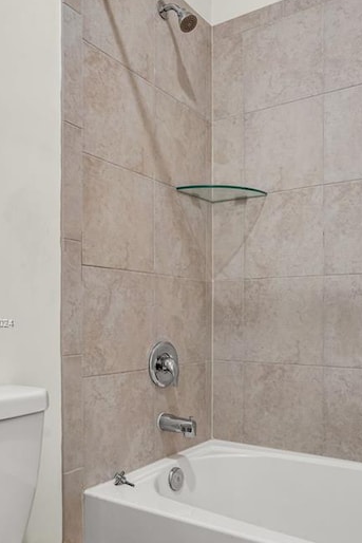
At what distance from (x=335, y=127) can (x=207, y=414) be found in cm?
122

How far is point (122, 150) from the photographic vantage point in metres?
1.71

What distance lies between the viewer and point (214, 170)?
217cm

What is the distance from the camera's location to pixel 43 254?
1.41 metres

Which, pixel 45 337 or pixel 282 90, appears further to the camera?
pixel 282 90

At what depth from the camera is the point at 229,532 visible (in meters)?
1.18

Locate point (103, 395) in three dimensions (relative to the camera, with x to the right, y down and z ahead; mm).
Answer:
(-241, 396, 1567)

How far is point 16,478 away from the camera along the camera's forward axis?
3.66ft

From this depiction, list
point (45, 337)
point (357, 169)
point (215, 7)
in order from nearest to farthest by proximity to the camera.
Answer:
point (45, 337) → point (357, 169) → point (215, 7)

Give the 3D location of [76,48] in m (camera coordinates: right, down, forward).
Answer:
(-0.30, -0.64, 1.56)

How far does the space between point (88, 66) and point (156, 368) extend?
989 millimetres

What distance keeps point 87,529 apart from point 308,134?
1557mm

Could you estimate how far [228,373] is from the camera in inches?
80.1

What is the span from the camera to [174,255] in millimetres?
1910

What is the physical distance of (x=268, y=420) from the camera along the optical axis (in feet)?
6.23

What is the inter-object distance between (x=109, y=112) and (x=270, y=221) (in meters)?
0.72

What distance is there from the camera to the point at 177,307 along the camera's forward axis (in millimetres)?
1906

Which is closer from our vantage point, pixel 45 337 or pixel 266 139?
pixel 45 337

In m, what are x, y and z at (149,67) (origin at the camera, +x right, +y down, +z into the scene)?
(-0.11, -0.71, 1.86)

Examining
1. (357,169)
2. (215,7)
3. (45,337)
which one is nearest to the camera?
(45,337)

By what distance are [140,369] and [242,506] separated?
651mm

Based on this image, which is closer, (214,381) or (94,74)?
(94,74)

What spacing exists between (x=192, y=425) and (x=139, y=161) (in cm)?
92
